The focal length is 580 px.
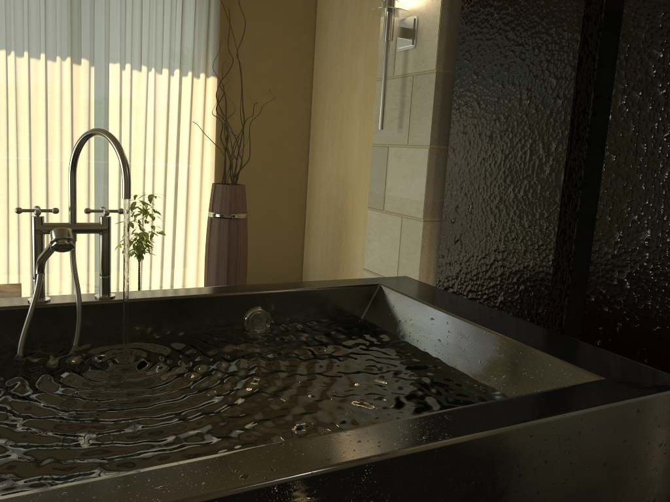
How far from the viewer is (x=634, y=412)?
44.5 inches

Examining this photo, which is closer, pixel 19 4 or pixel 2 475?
pixel 2 475

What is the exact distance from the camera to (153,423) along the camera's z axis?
1145mm

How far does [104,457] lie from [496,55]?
5.92ft

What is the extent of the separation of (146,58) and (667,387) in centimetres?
332

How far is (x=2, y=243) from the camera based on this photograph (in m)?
3.36

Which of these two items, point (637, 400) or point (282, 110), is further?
point (282, 110)

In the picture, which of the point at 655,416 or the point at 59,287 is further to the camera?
the point at 59,287

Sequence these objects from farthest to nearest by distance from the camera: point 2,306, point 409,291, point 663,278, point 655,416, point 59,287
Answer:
point 59,287
point 409,291
point 663,278
point 2,306
point 655,416

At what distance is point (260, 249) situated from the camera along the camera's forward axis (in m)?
4.15

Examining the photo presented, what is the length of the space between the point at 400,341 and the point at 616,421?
724 millimetres

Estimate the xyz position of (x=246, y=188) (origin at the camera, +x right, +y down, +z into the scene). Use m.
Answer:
(-0.61, -0.37, 4.03)

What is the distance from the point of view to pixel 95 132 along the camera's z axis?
1.42 metres

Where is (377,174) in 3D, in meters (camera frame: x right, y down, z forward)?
(0.20, -0.32, 2.79)

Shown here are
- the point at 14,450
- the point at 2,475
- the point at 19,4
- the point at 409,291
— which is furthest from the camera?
the point at 19,4

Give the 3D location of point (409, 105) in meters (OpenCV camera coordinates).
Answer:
(0.33, -0.60, 2.54)

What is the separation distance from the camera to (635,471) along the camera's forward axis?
3.83 ft

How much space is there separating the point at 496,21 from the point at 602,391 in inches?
56.8

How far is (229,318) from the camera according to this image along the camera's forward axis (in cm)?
175

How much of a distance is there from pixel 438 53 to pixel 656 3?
0.93m

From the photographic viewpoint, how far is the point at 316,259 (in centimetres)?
413

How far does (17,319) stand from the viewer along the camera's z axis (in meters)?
1.48

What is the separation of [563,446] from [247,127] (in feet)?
10.8
